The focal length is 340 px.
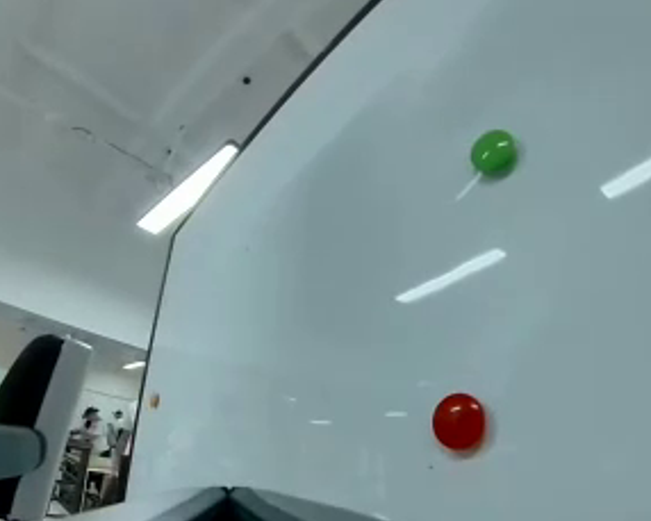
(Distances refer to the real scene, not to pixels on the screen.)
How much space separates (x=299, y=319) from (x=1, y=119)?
3.82 m

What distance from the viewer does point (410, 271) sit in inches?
9.72

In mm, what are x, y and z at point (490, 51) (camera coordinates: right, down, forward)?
(134, -163, 257)

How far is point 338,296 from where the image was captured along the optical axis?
29.2 centimetres

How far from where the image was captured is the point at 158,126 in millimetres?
2743

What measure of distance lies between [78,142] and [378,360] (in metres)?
3.60

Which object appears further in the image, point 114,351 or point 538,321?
point 114,351

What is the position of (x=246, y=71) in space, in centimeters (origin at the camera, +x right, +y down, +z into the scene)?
(-52.3, -144.5, 245.7)

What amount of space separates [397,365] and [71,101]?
3410mm

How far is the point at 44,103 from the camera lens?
2.32m

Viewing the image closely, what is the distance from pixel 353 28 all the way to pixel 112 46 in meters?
2.64

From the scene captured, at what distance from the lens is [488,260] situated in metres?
0.21

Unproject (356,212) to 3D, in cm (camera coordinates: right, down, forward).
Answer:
(2.8, -4.2, 31.5)

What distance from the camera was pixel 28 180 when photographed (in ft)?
9.67

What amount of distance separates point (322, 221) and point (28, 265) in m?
4.33

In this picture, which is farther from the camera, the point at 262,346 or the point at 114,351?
the point at 114,351

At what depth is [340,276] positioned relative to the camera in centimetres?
29.9

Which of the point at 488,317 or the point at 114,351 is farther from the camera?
the point at 114,351

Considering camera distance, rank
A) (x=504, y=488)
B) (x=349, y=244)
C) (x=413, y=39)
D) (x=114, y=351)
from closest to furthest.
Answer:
(x=504, y=488) < (x=349, y=244) < (x=413, y=39) < (x=114, y=351)

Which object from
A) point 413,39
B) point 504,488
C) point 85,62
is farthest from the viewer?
point 85,62

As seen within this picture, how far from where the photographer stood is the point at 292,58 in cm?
239.4

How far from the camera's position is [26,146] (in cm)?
258.1

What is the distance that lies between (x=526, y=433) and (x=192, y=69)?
2.92 metres
